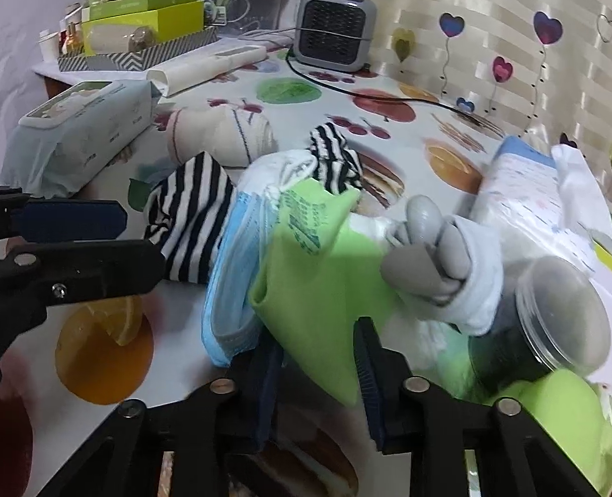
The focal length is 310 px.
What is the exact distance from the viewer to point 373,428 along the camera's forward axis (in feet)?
0.244

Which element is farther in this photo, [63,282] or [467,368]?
[467,368]

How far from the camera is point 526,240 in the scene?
0.483 feet

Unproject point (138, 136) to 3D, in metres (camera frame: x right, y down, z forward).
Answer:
(-0.167, -0.111, 0.261)

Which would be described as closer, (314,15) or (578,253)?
(578,253)

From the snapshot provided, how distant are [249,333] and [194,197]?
8.0 cm

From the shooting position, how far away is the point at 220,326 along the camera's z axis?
0.113 m

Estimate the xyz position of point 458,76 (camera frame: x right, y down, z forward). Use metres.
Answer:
(0.278, -0.317, 0.455)

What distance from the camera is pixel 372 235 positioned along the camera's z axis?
173mm

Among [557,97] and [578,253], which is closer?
[578,253]

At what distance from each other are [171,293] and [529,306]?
0.598 ft

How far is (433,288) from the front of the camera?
0.377 feet

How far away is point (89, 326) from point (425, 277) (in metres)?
0.174

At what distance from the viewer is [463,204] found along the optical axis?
243 mm

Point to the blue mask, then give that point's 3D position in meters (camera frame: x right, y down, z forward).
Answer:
(229,273), at (-0.031, 0.010, 0.122)

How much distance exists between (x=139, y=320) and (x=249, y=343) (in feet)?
0.249

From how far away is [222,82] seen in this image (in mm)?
358

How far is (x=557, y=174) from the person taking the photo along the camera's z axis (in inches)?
6.71
